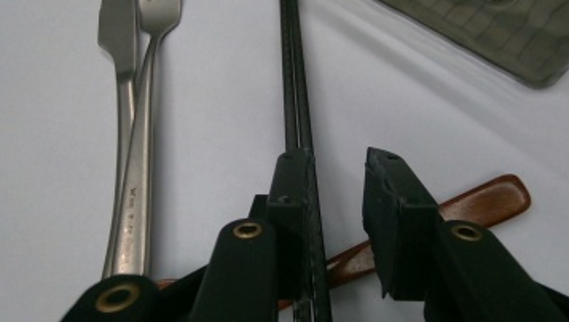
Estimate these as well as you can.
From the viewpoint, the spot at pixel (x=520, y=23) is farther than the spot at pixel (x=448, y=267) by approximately 7 cm.
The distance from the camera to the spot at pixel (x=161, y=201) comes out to 15 cm.
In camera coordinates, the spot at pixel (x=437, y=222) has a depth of 7 cm.
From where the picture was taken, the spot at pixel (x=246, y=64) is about 17 cm away.
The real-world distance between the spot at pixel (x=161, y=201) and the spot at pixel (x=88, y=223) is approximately 3 cm.
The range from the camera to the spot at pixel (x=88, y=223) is 15 cm.
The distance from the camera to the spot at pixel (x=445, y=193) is 14 cm.
